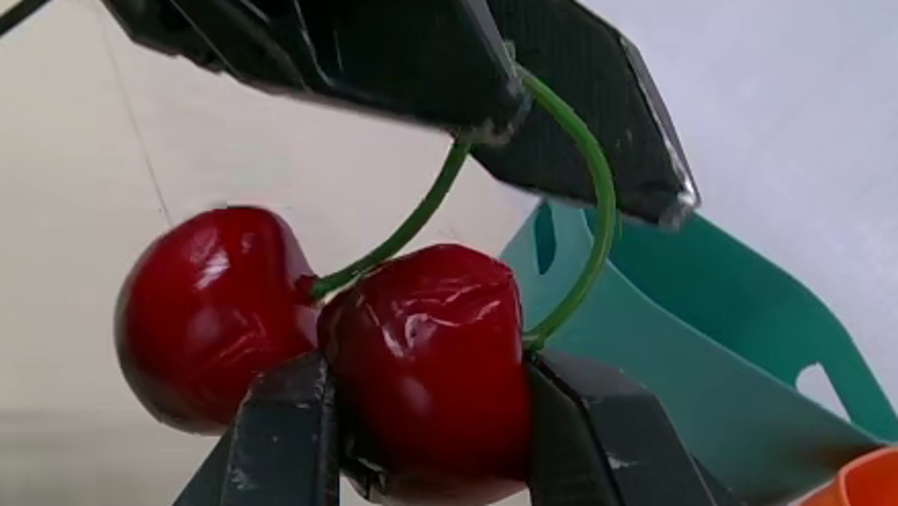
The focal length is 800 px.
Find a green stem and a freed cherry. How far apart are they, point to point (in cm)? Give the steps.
Green stem: pixel (606, 195), depth ~ 9.3 cm
Freed cherry: pixel (215, 306), depth ~ 9.9 cm
Gap in the image plane ~ 4.8 cm
Depth gap = 9.9 - 9.3 = 0.6 cm
Distance = sqrt(gap in the image plane**2 + depth gap**2) = sqrt(4.8**2 + 0.6**2) = 4.8 cm
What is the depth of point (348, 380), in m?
0.089
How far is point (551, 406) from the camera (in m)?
0.083
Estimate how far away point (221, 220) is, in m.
0.102
